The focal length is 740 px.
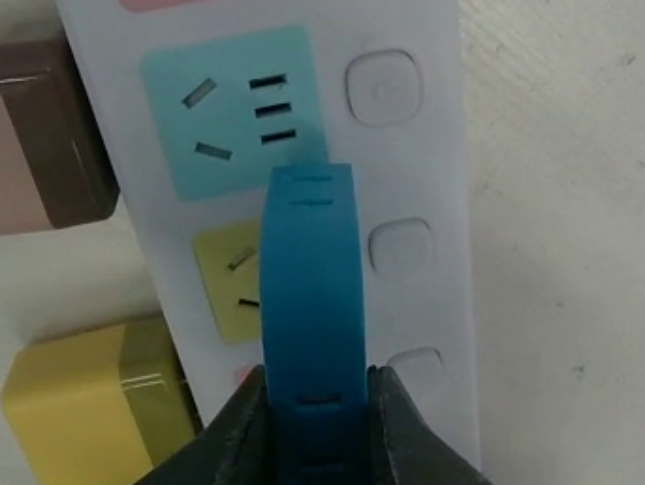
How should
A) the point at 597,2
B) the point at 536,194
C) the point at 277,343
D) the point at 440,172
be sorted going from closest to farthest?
the point at 277,343
the point at 440,172
the point at 597,2
the point at 536,194

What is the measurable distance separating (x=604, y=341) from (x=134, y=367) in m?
0.158

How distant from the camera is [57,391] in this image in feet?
0.631

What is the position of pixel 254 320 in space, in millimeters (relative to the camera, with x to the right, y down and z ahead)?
(-15, 18, 171)

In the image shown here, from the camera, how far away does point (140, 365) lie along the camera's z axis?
7.60 inches

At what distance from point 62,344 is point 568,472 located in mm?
195

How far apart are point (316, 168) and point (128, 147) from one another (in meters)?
0.039

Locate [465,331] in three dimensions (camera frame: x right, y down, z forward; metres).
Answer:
(0.036, 0.023, 0.184)

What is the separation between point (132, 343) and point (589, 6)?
152 millimetres

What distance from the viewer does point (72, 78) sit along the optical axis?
153 millimetres

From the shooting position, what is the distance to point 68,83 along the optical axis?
0.152 m

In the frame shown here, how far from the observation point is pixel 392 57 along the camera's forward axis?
0.148 m

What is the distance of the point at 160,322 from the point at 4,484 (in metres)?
0.084

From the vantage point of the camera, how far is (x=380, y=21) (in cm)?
14.5

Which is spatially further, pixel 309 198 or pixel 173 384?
pixel 173 384

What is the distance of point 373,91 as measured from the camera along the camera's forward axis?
151 millimetres

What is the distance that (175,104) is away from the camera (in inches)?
5.76

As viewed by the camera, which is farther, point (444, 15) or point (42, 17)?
point (42, 17)

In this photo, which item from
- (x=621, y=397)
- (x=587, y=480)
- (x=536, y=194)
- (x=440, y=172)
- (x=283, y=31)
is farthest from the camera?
(x=587, y=480)

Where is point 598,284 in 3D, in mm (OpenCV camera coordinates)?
(92, 14, 237)

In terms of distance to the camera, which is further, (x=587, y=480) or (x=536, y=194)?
(x=587, y=480)

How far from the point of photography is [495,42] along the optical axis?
0.191 metres

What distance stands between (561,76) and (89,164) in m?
0.125
